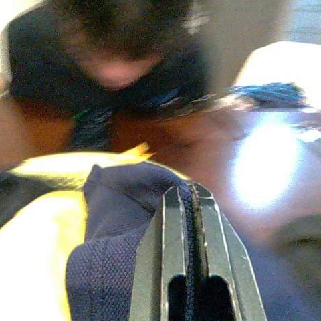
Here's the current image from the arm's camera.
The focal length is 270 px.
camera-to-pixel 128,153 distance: 461 mm
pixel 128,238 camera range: 108 mm
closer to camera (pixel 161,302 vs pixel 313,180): pixel 161,302
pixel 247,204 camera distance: 371 mm
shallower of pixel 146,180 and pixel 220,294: pixel 220,294
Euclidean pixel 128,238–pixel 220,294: 51 mm
